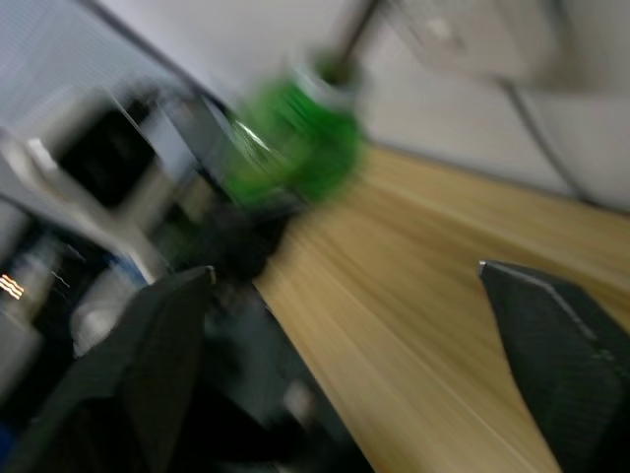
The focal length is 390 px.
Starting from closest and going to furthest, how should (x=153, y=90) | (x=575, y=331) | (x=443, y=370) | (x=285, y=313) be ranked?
1. (x=575, y=331)
2. (x=153, y=90)
3. (x=443, y=370)
4. (x=285, y=313)

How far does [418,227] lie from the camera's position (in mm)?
434

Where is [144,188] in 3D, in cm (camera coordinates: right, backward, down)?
(-8.5, -18.9, -2.4)

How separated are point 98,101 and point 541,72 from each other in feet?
0.883

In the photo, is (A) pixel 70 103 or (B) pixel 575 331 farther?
(A) pixel 70 103

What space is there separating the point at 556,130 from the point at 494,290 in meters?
0.273

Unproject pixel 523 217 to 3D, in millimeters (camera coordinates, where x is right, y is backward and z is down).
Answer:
(190, -353, -18)

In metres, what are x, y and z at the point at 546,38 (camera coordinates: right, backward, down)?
(0.121, -0.199, -0.104)

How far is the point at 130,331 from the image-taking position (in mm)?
69

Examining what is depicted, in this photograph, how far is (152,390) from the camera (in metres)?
0.066

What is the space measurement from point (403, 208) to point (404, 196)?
0.018m

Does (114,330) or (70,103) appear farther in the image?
(70,103)

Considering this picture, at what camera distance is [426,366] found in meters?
0.347

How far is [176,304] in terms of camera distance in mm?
78

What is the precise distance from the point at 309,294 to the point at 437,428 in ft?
0.769

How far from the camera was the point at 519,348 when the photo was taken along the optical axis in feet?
0.276

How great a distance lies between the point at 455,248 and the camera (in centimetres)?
38.6

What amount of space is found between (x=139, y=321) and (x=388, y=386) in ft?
1.092

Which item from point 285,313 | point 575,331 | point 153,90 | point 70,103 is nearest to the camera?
point 575,331

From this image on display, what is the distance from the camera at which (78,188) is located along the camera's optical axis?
0.543 ft

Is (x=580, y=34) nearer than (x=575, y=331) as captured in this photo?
No

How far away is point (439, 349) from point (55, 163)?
31.7 cm

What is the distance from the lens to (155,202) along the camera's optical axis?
0.193 meters
